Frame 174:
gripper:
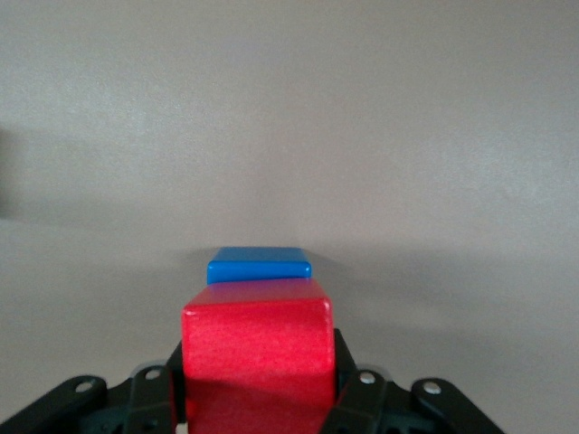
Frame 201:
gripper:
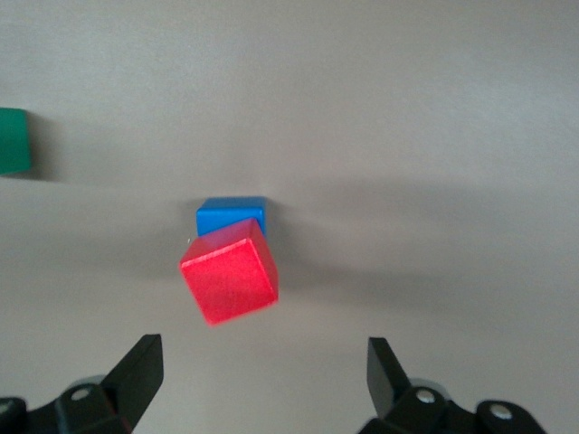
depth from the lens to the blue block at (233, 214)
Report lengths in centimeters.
26.0cm
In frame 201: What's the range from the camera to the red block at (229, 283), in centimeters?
22.2cm
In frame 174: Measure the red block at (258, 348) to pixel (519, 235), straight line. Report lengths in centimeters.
19.2cm
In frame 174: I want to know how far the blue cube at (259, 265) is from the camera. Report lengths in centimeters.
17.0cm
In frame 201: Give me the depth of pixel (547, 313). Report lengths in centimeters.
34.2cm
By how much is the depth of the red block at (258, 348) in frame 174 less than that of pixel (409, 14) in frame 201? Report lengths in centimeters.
15.3cm
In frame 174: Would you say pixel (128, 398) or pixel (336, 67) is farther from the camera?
pixel (336, 67)
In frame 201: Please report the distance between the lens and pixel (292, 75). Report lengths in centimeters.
28.1cm
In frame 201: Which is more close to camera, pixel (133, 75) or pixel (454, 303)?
pixel (133, 75)
